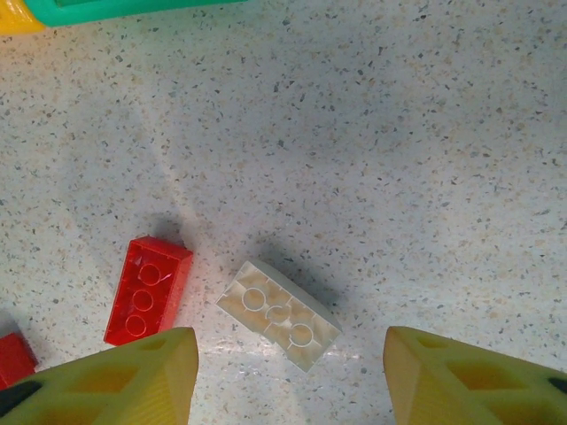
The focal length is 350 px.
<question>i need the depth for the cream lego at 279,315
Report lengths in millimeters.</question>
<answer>~187 mm</answer>
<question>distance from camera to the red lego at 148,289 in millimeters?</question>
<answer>~196 mm</answer>
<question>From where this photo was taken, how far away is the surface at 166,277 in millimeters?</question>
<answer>~195 mm</answer>
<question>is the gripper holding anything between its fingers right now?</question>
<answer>no, nothing's gripped</answer>
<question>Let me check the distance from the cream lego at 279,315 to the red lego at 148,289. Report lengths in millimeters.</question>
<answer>~76 mm</answer>
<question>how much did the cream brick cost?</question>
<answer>can't tell from the photo</answer>
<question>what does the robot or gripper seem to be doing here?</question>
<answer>it looks like it's getting ready to pick up a toy brick.</answer>
